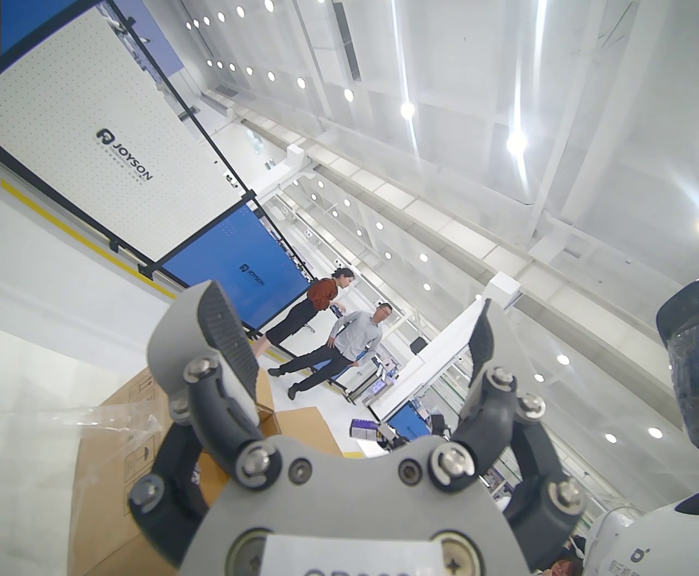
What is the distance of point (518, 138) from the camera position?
19.688 feet

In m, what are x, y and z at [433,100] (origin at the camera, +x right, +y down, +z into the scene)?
(2.027, -4.912, 6.629)

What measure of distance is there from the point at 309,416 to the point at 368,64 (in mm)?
9078

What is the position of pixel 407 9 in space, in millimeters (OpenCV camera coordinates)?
(1134, -6251, 5414)

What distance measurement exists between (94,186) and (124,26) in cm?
99.8

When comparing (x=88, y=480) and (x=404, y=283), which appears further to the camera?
(x=404, y=283)

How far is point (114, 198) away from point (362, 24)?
25.331 ft

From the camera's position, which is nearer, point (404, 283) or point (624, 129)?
point (624, 129)

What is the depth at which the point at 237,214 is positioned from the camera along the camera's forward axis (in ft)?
7.909

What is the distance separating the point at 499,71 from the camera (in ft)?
17.295

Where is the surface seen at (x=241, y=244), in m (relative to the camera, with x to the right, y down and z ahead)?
(-1.154, -0.442, 2.621)

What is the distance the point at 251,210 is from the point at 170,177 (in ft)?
2.306

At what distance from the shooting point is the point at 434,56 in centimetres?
584.7

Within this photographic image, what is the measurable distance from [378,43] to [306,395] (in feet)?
27.329

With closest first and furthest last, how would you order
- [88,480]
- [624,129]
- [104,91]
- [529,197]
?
[88,480] → [104,91] → [624,129] → [529,197]

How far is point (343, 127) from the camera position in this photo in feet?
29.287

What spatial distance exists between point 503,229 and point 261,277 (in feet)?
24.073

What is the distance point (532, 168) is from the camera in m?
6.281

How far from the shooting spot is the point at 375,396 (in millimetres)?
7585

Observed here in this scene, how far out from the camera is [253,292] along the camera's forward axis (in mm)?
3057

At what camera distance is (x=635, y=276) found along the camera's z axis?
5.458m

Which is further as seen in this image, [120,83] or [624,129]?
[624,129]

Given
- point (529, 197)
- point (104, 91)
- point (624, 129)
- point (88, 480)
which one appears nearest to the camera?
point (88, 480)
